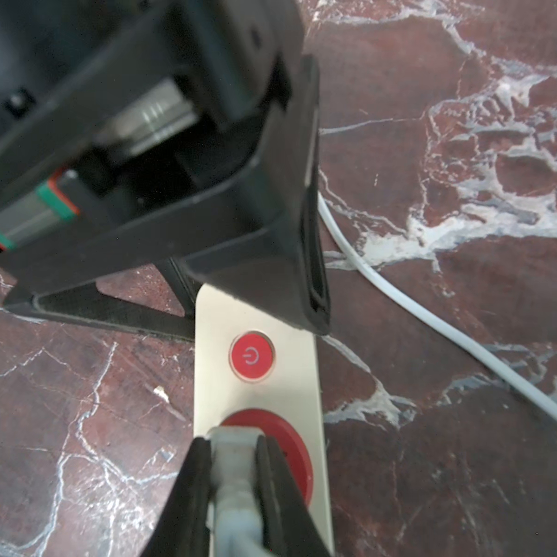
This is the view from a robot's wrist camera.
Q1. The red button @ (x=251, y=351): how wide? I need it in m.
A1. Something like 0.016 m.

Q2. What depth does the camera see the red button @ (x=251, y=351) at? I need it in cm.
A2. It's about 11.4 cm away.

